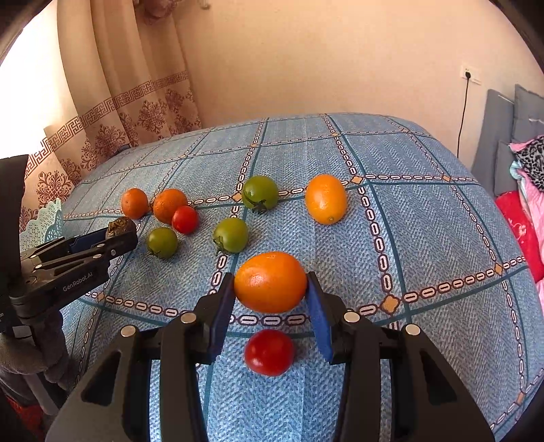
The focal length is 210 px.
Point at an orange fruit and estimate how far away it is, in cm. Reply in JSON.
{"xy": [271, 281], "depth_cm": 9.9}
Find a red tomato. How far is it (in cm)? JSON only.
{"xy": [269, 353], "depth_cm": 9.2}
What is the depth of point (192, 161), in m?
0.300
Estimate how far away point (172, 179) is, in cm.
27.3
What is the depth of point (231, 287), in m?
0.103
